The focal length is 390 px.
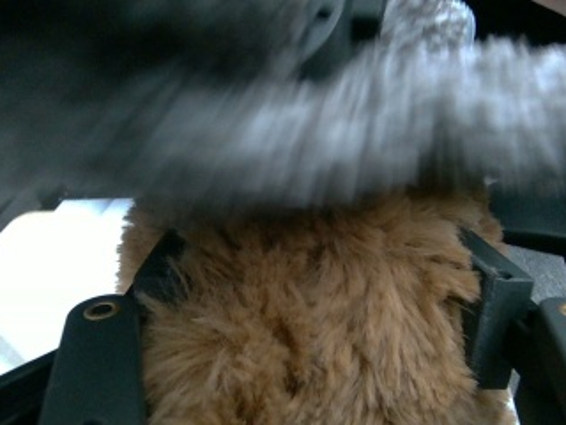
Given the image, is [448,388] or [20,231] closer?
[448,388]

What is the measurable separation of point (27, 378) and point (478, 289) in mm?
81

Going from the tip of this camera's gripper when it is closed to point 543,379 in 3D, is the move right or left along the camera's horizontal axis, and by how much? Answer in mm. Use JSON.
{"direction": "right", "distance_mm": 35}

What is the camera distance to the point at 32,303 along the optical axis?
388 millimetres

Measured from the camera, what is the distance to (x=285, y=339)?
6.8 centimetres

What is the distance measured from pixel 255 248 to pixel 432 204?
39mm

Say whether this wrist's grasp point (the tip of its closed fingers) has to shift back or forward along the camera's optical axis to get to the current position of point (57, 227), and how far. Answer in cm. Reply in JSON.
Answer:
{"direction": "forward", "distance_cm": 36.2}

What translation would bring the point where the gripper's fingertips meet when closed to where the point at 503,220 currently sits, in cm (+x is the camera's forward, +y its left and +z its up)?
(23.0, -18.9, 0.0)

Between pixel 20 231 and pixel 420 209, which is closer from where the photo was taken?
pixel 420 209

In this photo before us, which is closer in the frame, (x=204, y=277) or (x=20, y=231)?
(x=204, y=277)

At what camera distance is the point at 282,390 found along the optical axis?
6.3 centimetres

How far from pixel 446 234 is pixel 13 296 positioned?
1.510 feet

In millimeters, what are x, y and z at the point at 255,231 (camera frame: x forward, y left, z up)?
(80, 6, -4)

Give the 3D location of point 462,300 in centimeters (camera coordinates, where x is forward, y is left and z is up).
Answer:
(7.2, -3.4, -1.6)

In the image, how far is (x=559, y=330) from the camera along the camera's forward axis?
0.063 m

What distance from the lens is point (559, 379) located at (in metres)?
0.057

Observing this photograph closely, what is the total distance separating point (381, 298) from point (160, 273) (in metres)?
0.043

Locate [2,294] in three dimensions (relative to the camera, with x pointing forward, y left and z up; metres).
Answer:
(0.404, 0.299, -0.088)

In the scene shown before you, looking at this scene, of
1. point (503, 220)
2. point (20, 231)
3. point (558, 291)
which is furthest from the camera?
point (558, 291)

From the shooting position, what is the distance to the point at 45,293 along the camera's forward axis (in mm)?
397

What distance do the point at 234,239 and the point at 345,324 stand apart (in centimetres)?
2.8

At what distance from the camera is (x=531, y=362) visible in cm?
6.8

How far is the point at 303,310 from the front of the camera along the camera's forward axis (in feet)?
0.229

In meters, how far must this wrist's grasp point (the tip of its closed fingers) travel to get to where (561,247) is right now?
0.311

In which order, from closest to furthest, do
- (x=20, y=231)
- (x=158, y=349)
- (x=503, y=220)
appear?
1. (x=158, y=349)
2. (x=503, y=220)
3. (x=20, y=231)

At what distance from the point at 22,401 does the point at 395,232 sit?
7.3cm

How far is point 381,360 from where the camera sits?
0.065 m
